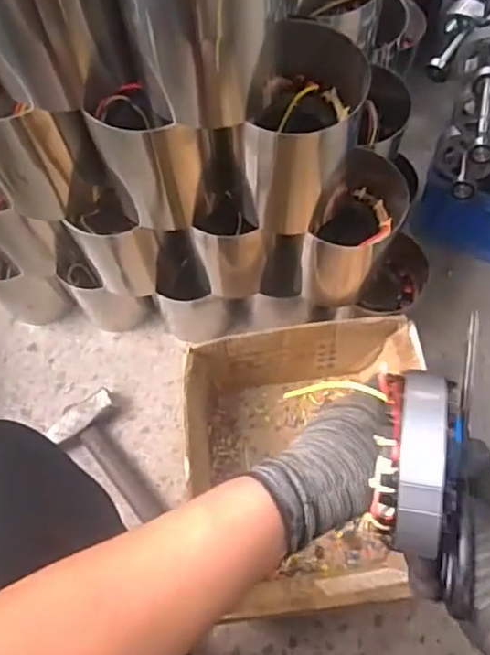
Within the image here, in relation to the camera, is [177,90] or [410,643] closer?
[177,90]

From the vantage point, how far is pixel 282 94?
0.57 m

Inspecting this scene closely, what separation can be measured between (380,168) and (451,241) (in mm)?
335

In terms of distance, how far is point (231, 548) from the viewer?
1.201ft

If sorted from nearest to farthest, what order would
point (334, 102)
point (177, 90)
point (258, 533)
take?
point (258, 533) → point (177, 90) → point (334, 102)

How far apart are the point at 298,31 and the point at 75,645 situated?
1.632ft

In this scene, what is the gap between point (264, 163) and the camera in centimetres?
55.1

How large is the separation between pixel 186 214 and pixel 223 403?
31.8 centimetres

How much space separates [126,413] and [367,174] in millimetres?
459

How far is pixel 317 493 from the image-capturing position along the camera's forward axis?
38.9cm

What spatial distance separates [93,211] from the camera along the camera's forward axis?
0.69 meters

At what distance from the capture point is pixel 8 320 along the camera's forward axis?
922mm

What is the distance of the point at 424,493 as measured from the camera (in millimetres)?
375

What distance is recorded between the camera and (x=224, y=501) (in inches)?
14.99

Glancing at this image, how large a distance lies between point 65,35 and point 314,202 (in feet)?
0.89

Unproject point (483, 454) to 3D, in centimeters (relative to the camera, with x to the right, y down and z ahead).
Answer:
(15.3, 8.0, 41.3)

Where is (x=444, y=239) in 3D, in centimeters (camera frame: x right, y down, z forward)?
(31.0, -13.8, 96.4)

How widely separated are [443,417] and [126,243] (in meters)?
0.44

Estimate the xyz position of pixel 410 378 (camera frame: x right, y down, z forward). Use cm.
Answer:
(10.8, 3.2, 41.1)

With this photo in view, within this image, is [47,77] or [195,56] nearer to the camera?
[195,56]

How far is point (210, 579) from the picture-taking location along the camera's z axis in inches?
14.07

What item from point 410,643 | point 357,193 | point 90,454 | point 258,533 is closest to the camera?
point 258,533

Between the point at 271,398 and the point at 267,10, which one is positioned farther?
the point at 271,398
